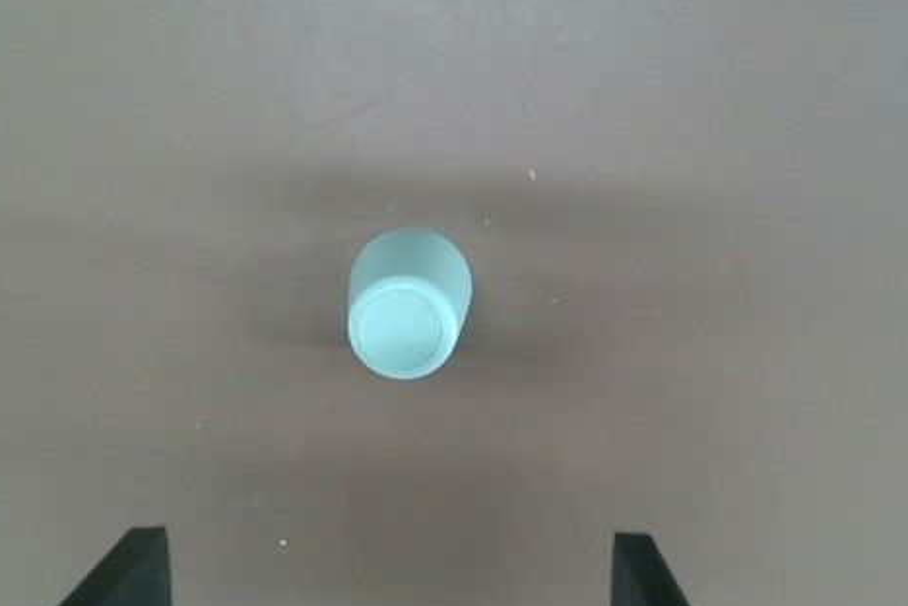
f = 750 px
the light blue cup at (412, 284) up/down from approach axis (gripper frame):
Up: 0.031 m.
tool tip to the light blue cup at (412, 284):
0.223 m.
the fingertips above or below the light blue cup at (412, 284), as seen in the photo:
Below.
